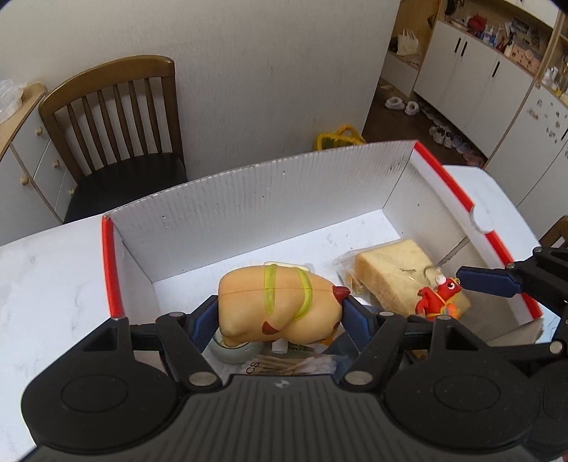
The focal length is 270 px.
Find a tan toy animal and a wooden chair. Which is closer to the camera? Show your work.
Tan toy animal: at (277, 291), depth ≈ 13.0 cm
Wooden chair: at (117, 141), depth ≈ 75.3 cm
Comparison: 13.0 < 75.3
Answer: tan toy animal
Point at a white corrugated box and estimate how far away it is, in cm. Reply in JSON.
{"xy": [248, 198], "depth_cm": 20.4}
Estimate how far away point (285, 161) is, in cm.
18.9
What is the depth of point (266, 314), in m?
0.12
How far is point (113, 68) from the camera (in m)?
0.54
